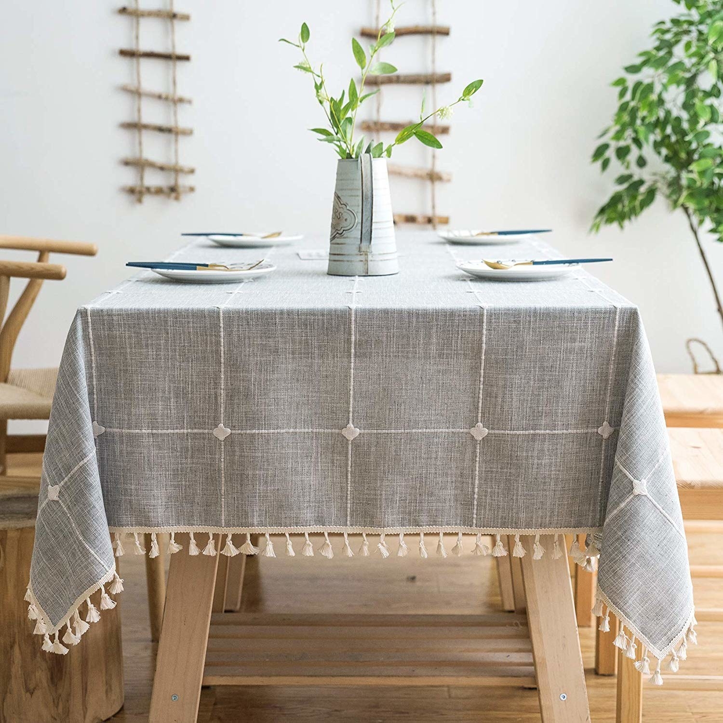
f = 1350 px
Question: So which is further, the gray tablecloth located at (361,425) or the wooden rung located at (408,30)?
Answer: wooden rung

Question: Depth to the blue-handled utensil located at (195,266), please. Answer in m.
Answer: 2.33

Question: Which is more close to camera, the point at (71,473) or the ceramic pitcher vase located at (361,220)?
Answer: point at (71,473)

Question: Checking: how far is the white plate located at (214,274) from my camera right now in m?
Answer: 2.24

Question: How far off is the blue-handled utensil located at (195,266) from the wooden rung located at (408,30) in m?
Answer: 1.82

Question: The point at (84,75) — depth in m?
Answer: 3.98

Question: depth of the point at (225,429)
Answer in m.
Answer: 2.07

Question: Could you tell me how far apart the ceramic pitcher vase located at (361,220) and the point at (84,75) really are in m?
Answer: 1.89

